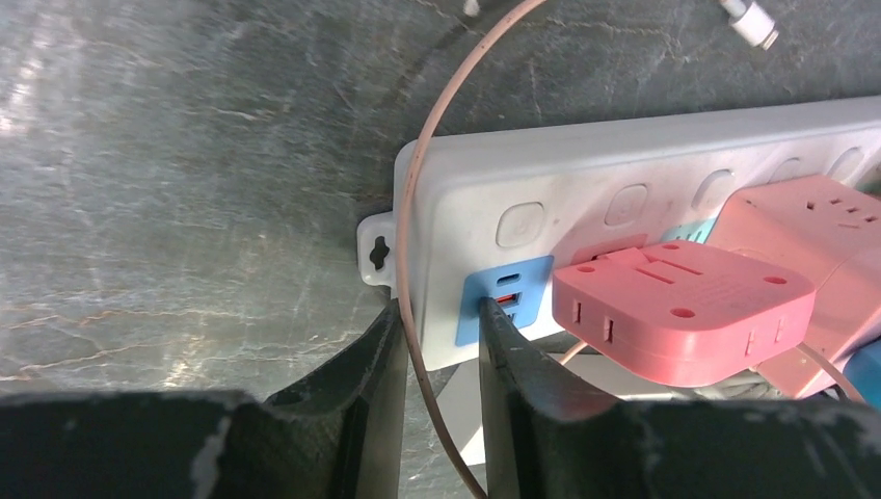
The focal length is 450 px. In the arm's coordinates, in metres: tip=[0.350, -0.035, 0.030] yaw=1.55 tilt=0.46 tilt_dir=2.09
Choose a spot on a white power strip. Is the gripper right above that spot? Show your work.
White power strip: pixel (564, 192)
Spot straight below the gripper: (441, 306)
Offset right in the picture ≈ 0.038 m
Offset up in the picture ≈ 0.037 m
Picture right, in the arm's axes = (cos(yaw), sin(yaw)) = (cos(1.55), sin(1.55)) = (0.021, 1.000)
Picture up, in the arm's axes = (-sin(yaw), cos(yaw)) = (-1.000, 0.021)
Move = offset right × picture right + offset up × picture up = 0.038 × (0.021, 1.000) + 0.037 × (-1.000, 0.021) = (-0.036, 0.039) m
New position = tip + move = (0.350, -0.035) + (-0.036, 0.039) = (0.314, 0.004) m
Distance to move = √((-0.036)² + 0.039²) = 0.053 m
Lined up (within 0.02 m)? 0.053 ≥ 0.02, so no
